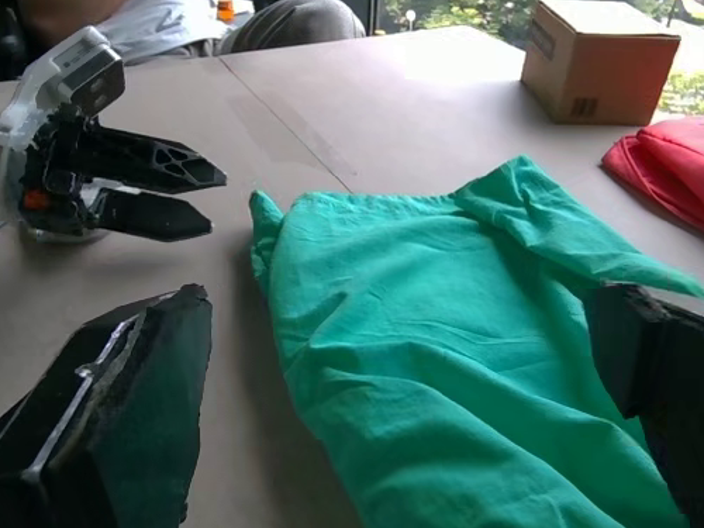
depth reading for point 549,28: 0.557 meters
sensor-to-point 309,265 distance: 0.316 meters
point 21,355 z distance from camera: 0.292 meters
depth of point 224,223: 0.384 meters
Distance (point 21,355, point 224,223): 0.147 meters
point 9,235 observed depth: 0.374 meters
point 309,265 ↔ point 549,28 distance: 0.409 meters
